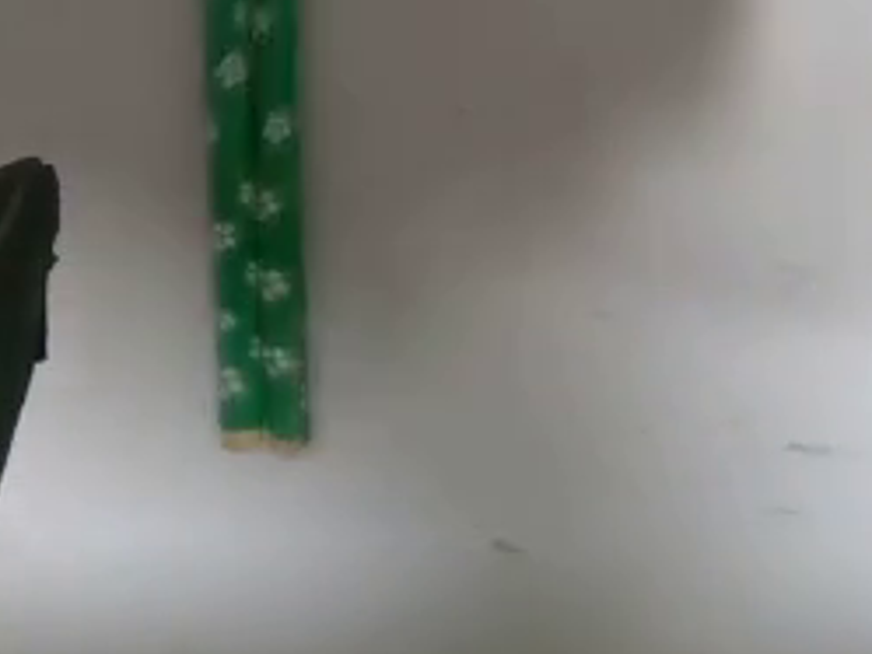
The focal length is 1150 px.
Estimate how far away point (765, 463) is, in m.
0.19
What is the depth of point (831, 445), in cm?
19.1
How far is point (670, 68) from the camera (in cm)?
18.0
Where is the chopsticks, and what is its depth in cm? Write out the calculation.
Location: (250, 127)
Edges: (205, 27), (303, 23)
Size in pixels = √((303 - 205)² + (27 - 23)²) = 98 px
Actual size ≈ 1.4 cm
Distance = focal length · actual size / size in pixels = 1150 · 1.4 / 98 = 16.4 cm
